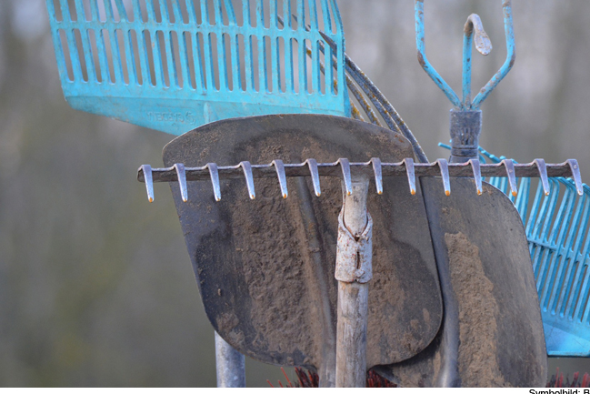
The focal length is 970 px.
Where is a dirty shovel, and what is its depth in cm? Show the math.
Location: (300, 243)
Edges: (185, 134), (420, 349)
Apparent size = sqrt((420 - 185)^2 + (349 - 134)^2) = 319 px
Actual size: about 29.1 cm
Distance = focal length * actual size / apparent size = 970 * 29.1 / 319 = 88.5 cm
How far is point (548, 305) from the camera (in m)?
0.998
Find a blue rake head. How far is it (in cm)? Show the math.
Location: (193, 41)
Edges: (51, 27), (343, 55)
Apparent size = sqrt((343 - 51)^2 + (55 - 27)^2) = 293 px
Actual size: about 29.7 cm
Distance = focal length * actual size / apparent size = 970 * 29.7 / 293 = 98.3 cm
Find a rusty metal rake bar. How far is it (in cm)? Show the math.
Location: (359, 168)
Edges: (137, 176), (577, 172)
Apparent size = sqrt((577 - 137)^2 + (176 - 172)^2) = 440 px
Actual size: about 35.4 cm
Distance = focal length * actual size / apparent size = 970 * 35.4 / 440 = 78.0 cm
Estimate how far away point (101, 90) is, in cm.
99.0
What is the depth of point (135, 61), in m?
1.000
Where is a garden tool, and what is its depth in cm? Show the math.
Location: (291, 265)
Edges: (149, 196), (575, 174)
Apparent size = sqrt((575 - 149)^2 + (196 - 174)^2) = 427 px
Actual size: about 37.8 cm
Distance = focal length * actual size / apparent size = 970 * 37.8 / 427 = 85.9 cm
